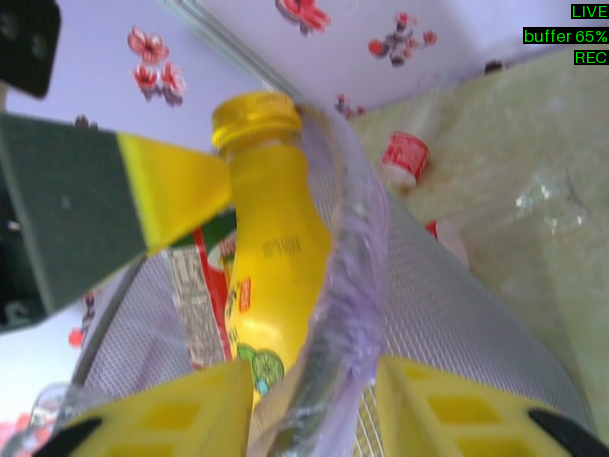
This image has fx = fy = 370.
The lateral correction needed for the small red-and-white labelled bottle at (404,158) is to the right.
